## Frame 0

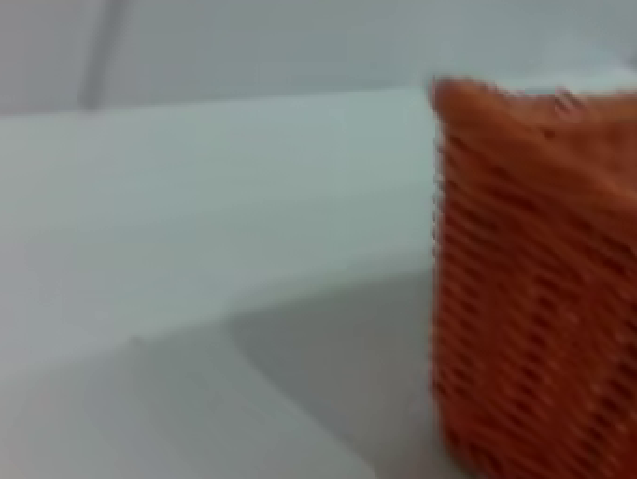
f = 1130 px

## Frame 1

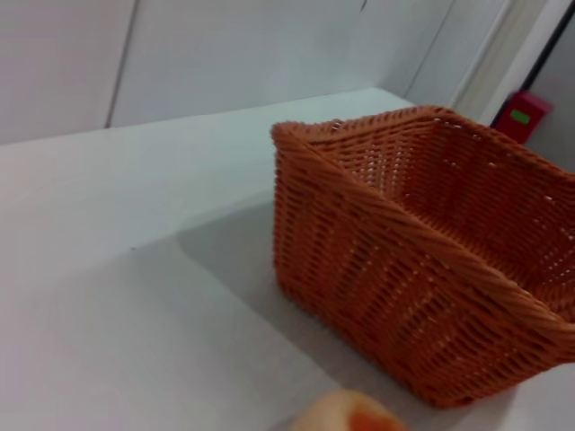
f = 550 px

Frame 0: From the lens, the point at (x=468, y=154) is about 40 cm away.
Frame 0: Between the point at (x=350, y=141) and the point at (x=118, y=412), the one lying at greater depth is the point at (x=350, y=141).
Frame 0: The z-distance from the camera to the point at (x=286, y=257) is 58 cm.
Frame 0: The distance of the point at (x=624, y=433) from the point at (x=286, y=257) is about 23 cm.
